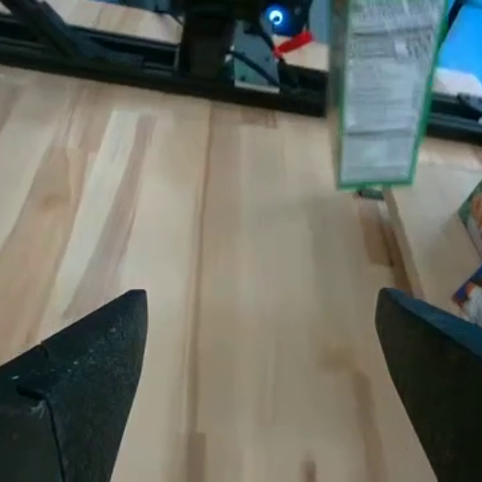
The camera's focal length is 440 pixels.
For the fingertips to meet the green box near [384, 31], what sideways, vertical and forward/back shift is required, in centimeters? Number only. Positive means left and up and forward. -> -5.9, 7.4, 12.4
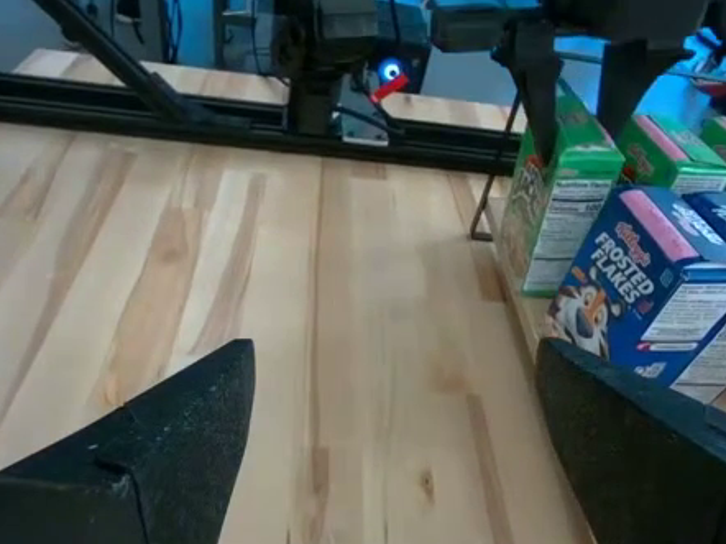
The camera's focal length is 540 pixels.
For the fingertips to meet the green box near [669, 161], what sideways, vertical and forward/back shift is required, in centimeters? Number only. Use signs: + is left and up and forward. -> -18.3, 0.5, 24.0
